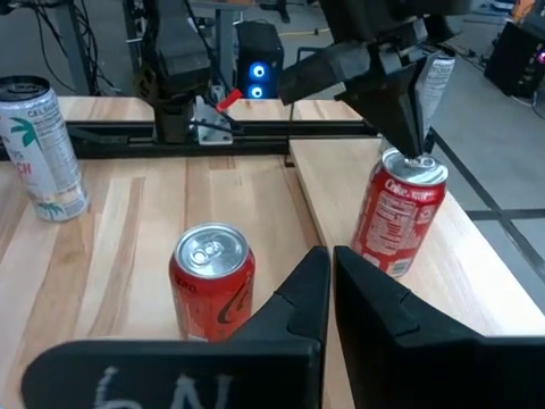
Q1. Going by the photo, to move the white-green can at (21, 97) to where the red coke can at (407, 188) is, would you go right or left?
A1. right

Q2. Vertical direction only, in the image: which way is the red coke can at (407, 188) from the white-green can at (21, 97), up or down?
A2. down

